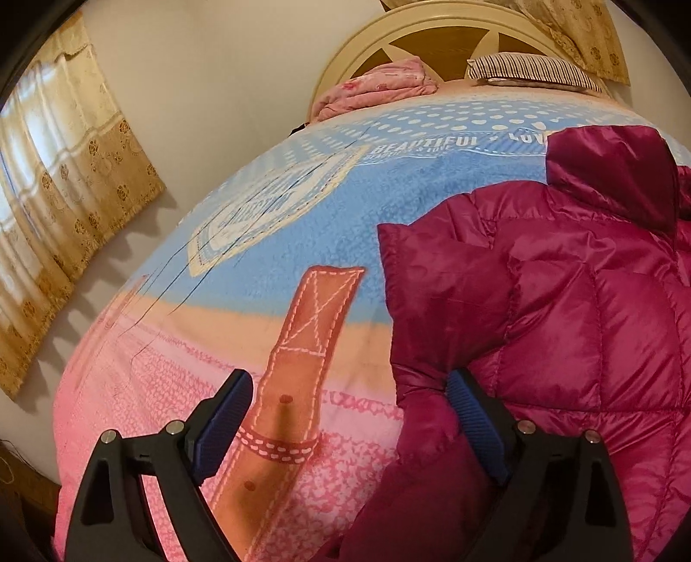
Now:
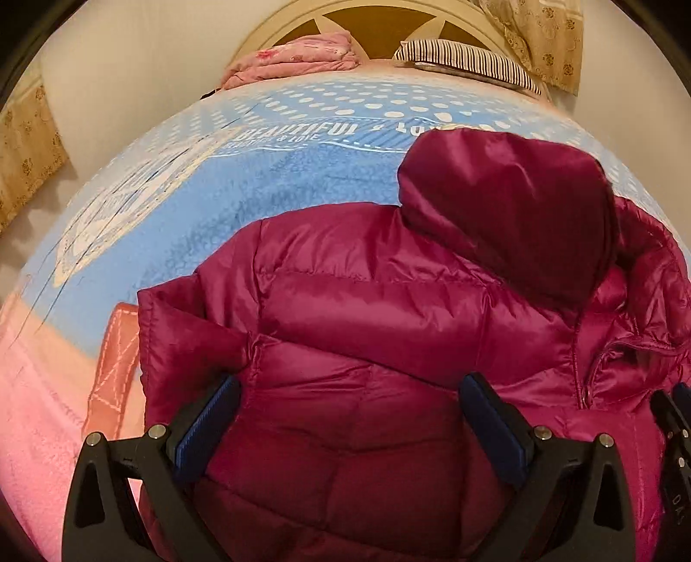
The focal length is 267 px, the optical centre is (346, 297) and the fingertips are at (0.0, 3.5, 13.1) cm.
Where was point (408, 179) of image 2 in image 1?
[556, 163]
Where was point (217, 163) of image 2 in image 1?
[369, 168]
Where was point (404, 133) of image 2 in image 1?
[518, 141]
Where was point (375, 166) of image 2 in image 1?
[512, 165]
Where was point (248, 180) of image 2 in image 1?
[412, 177]
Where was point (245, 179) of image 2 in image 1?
[408, 176]
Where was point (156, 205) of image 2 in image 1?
[318, 200]
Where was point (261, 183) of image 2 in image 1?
[427, 178]
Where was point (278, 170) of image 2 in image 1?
[437, 170]
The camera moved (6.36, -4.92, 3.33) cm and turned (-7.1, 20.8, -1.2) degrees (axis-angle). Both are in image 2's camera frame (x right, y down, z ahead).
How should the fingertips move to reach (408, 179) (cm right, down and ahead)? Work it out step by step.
In image 1: (556, 163)
Lens distortion: too large to triangulate
Estimated depth ≈ 11.2 cm
Right of the camera ≈ 2.8 cm
Down from the camera ≈ -5.4 cm
From the fingertips = (right, down, depth) - fingertips = (2.8, -5.4, 11.2) - (0.0, 3.5, 13.1) = (2.8, -8.9, -1.9) cm
Between the fingers? no
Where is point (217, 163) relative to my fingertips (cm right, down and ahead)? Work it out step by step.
In image 1: (369, 168)
Lens distortion: too large to triangulate
Estimated depth ≈ 23.6 cm
Right of the camera ≈ -13.9 cm
Down from the camera ≈ -14.5 cm
From the fingertips = (right, down, depth) - fingertips = (-13.9, -14.5, 23.6) - (0.0, 3.5, 13.1) = (-13.9, -18.0, 10.5) cm
Between the fingers? no
